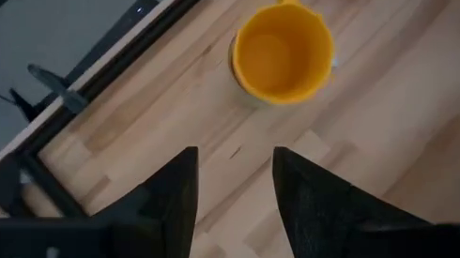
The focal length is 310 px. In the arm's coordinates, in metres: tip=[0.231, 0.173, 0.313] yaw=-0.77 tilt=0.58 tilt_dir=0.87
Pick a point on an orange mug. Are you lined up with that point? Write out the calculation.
Orange mug: at (282, 53)
Where the gripper would land: (232, 177)
Offset right in the picture: about 0.054 m
Offset up in the picture: about 0.131 m
Picture right, in the arm's axes = (cos(yaw), sin(yaw)) = (cos(-0.77), sin(-0.77)) = (0.718, -0.696)
Picture up, in the arm's axes = (-sin(yaw), cos(yaw)) = (0.696, 0.718)
Move = offset right * picture right + offset up * picture up = 0.054 * (0.718, -0.696) + 0.131 * (0.696, 0.718) = (0.130, 0.056) m
New position = tip + move = (0.231, 0.173) + (0.130, 0.056) = (0.361, 0.229) m
Distance to move = sqrt(0.130^2 + 0.056^2) = 0.142 m
Lined up (within 0.02 m)? 0.142 >= 0.02, so no
